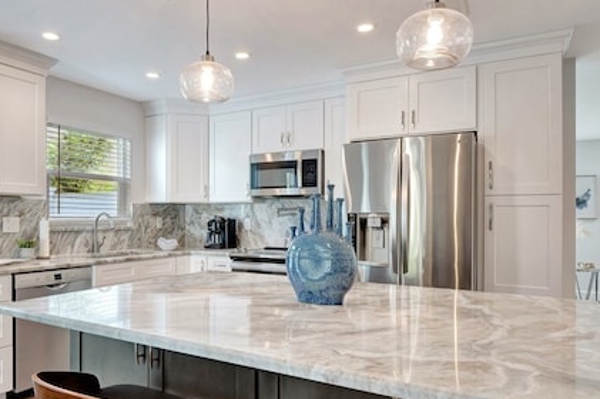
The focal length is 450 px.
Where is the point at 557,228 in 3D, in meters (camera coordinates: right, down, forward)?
(1.67, 0.20, 3.03)

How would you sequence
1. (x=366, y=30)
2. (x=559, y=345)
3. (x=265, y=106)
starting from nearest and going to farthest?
(x=559, y=345) < (x=366, y=30) < (x=265, y=106)

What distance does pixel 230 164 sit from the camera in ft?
14.8

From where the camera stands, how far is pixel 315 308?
1.54 meters

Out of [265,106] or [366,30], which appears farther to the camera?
[265,106]

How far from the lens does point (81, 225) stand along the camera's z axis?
3919mm

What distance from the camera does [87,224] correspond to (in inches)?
157

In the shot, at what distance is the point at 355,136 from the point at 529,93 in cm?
122

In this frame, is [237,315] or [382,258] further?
[382,258]

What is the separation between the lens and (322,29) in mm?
2904

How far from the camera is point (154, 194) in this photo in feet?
14.9

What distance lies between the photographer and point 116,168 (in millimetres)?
4384

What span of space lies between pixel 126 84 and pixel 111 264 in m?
1.67

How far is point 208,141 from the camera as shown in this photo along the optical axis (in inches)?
184

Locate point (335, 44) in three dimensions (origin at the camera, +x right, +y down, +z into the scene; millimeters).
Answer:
(238, -1067, 3176)

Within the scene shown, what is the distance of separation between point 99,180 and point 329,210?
132 inches

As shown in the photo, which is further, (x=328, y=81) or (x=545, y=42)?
(x=328, y=81)

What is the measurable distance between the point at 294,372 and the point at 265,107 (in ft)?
12.1

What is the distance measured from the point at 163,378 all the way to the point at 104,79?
309 cm

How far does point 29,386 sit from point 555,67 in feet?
13.5

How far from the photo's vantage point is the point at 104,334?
4.07ft

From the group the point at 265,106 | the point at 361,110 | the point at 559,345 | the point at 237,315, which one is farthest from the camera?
the point at 265,106

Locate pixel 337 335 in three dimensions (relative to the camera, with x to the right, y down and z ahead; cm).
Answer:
(10, 37, 119)
